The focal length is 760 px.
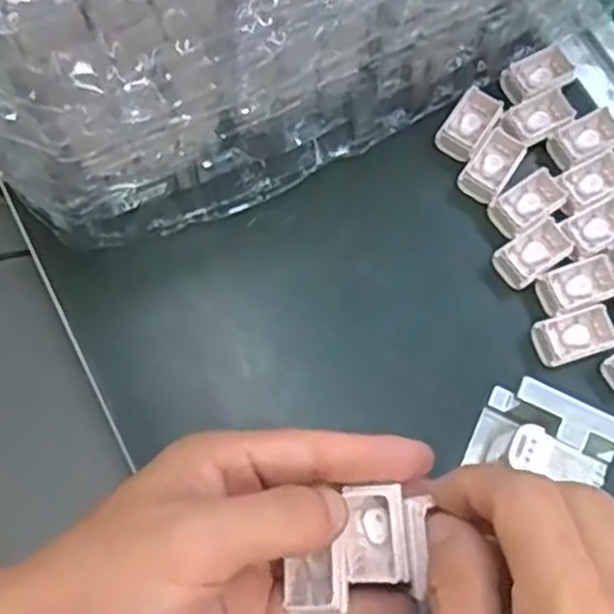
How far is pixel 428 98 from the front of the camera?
1.292 feet

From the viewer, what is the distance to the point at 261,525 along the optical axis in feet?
0.79

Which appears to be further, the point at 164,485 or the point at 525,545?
the point at 164,485

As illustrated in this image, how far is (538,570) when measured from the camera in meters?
0.21

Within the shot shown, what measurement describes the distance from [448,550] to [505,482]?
0.123ft

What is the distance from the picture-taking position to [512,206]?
38.3 cm

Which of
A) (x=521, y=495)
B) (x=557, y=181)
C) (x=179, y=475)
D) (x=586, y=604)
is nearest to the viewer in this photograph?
(x=586, y=604)

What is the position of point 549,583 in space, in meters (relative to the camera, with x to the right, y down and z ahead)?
(0.066, 0.075, 0.210)

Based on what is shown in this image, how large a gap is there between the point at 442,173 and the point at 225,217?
4.45 inches

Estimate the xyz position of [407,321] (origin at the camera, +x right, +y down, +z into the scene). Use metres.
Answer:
(0.049, 0.007, 0.371)

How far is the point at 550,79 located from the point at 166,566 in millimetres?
315

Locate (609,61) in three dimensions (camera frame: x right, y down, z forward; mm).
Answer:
(166, -135, 417)

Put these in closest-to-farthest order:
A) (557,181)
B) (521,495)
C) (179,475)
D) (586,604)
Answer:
(586,604)
(521,495)
(179,475)
(557,181)

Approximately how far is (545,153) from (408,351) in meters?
0.13

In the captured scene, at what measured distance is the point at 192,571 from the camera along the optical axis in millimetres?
230

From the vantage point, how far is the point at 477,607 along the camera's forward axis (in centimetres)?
23.4

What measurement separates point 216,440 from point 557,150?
240 millimetres

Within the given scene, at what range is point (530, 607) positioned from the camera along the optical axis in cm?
21.2

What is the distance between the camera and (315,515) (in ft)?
0.82

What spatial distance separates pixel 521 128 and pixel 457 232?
0.07 m

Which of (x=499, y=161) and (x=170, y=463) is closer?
(x=170, y=463)

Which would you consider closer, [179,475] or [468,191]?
[179,475]

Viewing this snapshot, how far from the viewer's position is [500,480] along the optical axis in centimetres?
23.2
